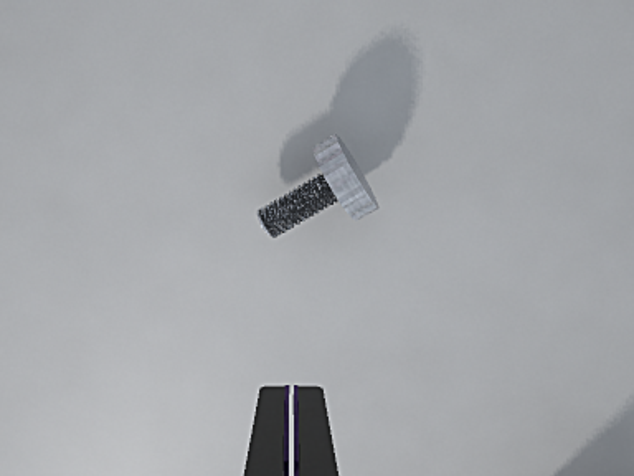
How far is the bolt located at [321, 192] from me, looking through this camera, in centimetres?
around 18.3 cm
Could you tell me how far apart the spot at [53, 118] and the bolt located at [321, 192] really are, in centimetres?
around 9.9 cm
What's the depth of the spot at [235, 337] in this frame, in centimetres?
around 22.6 cm
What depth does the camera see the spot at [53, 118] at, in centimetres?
around 19.1 cm
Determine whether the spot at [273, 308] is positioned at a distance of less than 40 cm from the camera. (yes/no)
yes
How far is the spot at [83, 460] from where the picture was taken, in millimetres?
around 252 mm
